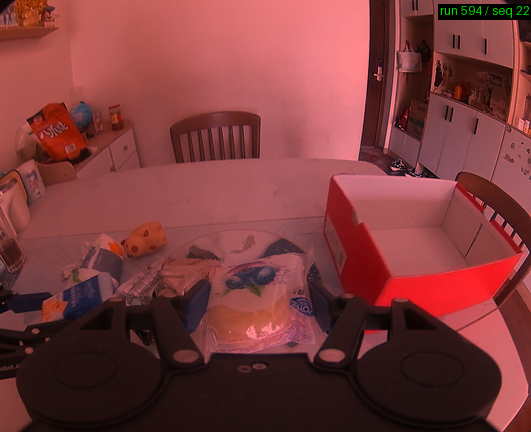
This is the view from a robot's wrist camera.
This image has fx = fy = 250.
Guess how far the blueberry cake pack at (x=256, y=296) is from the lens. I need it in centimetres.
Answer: 12.1 centimetres.
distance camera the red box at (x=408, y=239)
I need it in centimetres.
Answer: 39.6 centimetres.
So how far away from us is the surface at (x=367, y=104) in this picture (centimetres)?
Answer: 263.0 centimetres.
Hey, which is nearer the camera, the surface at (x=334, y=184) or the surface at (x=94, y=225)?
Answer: The surface at (x=334, y=184).
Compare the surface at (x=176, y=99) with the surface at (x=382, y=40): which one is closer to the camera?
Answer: The surface at (x=176, y=99).
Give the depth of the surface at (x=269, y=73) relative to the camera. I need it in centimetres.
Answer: 105.9 centimetres.
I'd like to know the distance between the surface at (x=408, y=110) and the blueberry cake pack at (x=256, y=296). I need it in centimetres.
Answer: 299.0 centimetres.
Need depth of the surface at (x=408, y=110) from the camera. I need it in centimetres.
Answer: 219.3 centimetres.
